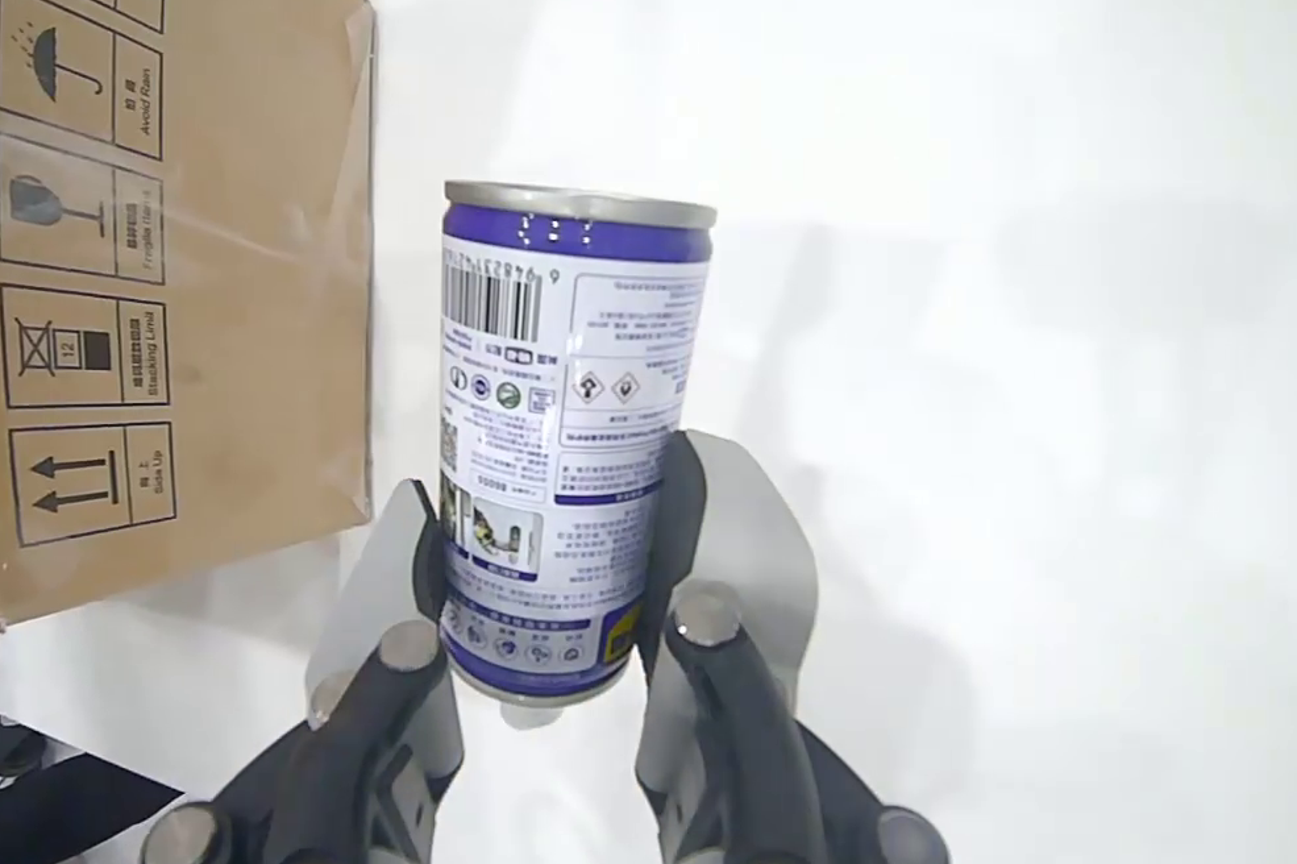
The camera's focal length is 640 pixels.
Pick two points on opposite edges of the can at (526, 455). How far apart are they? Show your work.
Actual size ≈ 3.8 cm
Opposite edges: (438, 447), (664, 469)
Size in pixels = sqrt((664 - 438)^2 + (469 - 447)^2) = 227 px
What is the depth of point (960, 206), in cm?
21.1
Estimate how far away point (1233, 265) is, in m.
0.185
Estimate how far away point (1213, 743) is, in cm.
19.4
